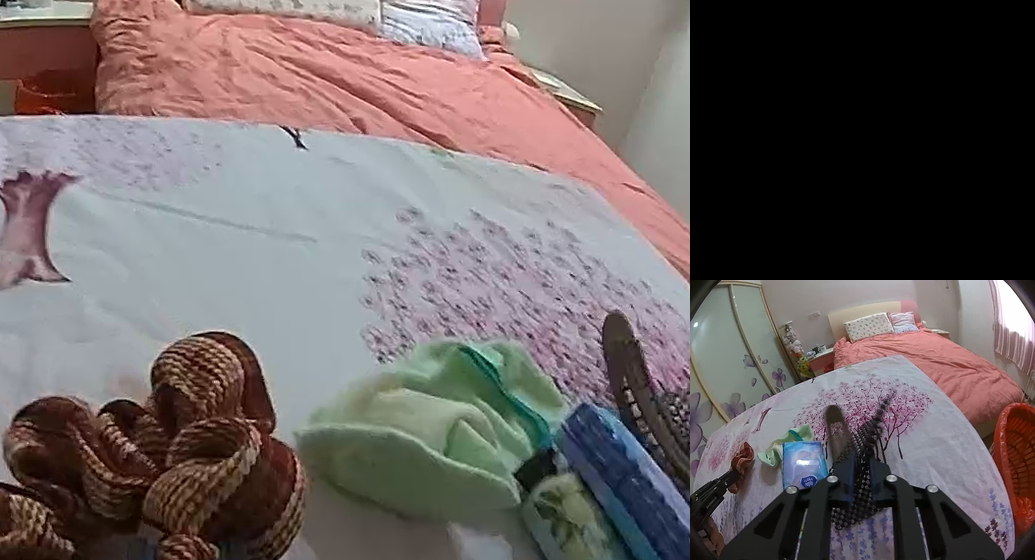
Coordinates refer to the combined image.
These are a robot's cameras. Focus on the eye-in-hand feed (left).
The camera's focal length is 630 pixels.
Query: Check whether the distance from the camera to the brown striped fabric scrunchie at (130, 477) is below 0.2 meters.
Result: yep
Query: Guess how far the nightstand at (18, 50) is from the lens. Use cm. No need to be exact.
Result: about 158 centimeters
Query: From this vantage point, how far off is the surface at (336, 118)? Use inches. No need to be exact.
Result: about 48 inches
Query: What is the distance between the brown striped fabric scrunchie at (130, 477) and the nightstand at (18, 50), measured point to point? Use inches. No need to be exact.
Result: about 73 inches
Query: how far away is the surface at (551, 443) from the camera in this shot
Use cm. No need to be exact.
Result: about 19 centimeters
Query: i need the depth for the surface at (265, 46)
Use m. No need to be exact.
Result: about 1.54 meters
